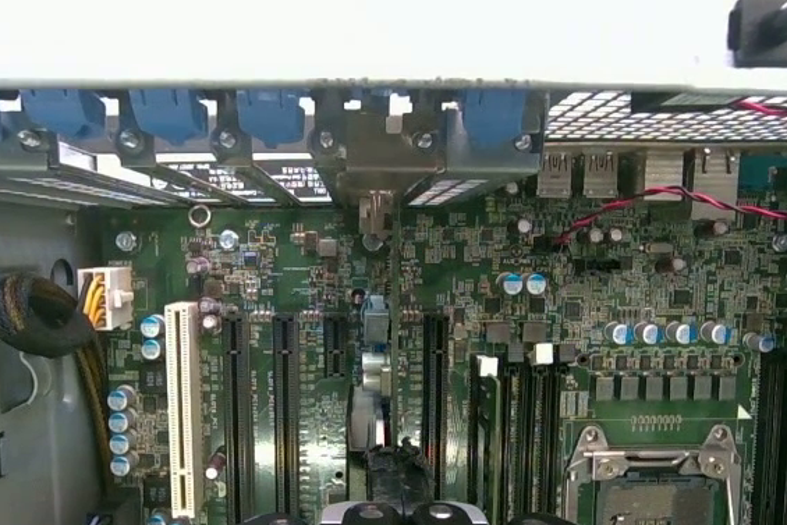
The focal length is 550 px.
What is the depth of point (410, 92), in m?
0.110
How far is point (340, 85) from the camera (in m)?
0.076
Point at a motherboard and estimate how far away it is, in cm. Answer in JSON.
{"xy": [569, 376], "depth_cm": 22.9}
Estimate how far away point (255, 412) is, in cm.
22.8
